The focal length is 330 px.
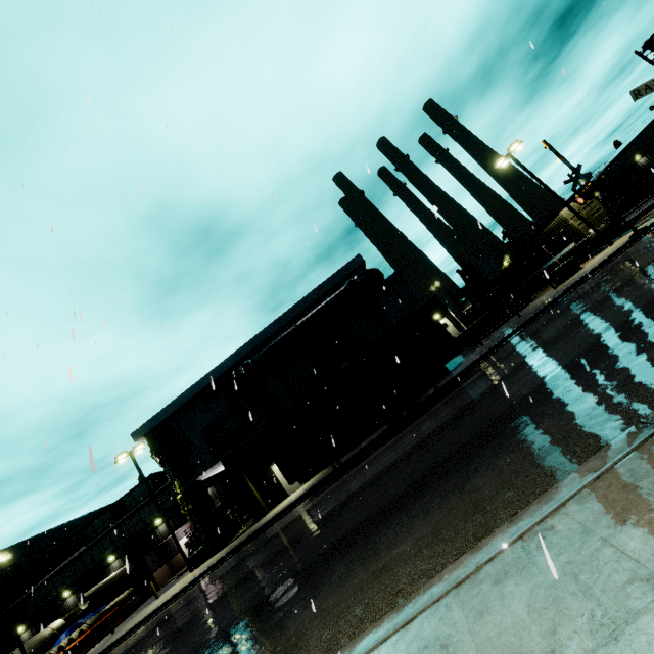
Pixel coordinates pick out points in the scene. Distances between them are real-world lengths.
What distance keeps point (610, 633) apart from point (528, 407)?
5.65 meters

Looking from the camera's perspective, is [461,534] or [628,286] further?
[628,286]

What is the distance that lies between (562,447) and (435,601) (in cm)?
286

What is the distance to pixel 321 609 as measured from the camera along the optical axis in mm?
5277

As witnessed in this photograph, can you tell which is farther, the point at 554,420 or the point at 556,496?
the point at 554,420

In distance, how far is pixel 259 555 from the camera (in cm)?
1306

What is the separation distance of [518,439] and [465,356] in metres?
19.4

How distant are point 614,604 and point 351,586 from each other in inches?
171

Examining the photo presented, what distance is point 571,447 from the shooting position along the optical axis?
443cm

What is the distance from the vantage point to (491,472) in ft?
17.8

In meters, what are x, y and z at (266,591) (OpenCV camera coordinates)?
(-1.52, 6.62, 8.20)

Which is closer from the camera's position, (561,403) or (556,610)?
(556,610)

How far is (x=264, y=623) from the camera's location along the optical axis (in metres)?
6.40

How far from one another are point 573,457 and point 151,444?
90.1 ft

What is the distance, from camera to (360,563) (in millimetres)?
5805

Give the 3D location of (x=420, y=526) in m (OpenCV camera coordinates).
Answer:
(1.56, 3.33, 5.45)

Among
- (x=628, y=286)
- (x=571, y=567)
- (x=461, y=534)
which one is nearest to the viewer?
(x=571, y=567)

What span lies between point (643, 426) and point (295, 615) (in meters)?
6.03

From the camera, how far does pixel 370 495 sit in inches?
372

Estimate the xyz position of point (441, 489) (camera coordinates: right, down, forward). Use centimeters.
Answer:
(218, 308, 619)

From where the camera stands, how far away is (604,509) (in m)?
2.71

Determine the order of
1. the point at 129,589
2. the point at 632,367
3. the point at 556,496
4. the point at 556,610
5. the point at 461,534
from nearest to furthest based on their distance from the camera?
the point at 556,610, the point at 556,496, the point at 461,534, the point at 632,367, the point at 129,589

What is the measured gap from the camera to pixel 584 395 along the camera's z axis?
5551 mm
